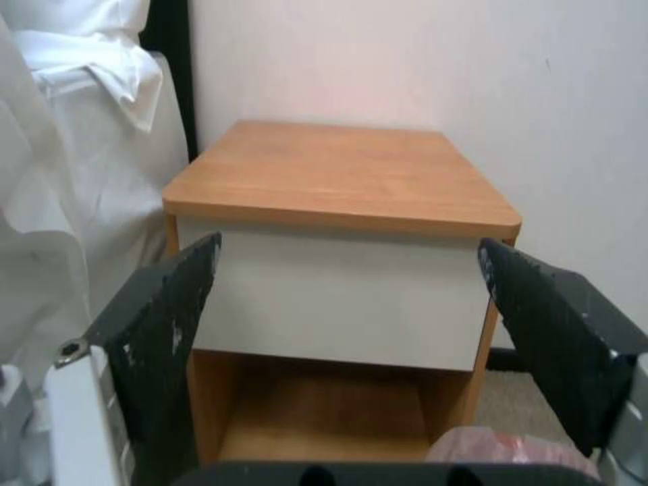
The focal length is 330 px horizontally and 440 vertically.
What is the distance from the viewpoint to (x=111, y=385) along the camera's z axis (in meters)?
0.07

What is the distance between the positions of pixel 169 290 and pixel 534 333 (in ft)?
0.34

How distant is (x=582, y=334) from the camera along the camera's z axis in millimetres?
77

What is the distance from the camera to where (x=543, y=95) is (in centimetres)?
60.5

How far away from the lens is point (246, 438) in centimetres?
58.6

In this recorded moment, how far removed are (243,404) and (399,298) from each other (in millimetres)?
397

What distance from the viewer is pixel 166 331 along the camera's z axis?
88 mm

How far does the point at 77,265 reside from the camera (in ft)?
0.72

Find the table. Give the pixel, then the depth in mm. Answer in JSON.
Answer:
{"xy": [337, 175], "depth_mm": 422}

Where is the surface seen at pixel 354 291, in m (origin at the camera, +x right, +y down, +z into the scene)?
(0.035, 0.044, 0.386)

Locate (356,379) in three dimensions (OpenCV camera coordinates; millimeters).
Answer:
(65, 216, 687)

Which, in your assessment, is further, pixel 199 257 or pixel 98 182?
pixel 98 182

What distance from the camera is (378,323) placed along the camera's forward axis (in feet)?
1.31

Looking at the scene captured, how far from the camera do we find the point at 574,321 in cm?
8.0

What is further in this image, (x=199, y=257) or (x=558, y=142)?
(x=558, y=142)

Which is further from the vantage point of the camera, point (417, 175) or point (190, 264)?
point (417, 175)

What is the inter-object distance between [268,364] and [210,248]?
62.8 cm

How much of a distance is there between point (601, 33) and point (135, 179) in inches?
30.12
